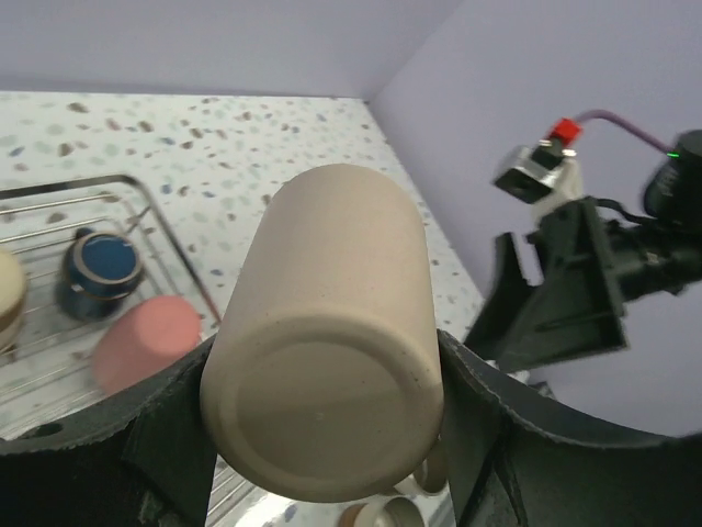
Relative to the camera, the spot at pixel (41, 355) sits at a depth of 389 mm.
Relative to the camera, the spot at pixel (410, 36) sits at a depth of 835 mm.
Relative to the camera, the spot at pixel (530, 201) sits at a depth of 352 mm.
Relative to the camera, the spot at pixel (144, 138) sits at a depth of 560 mm.
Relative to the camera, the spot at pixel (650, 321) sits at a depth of 755 mm.
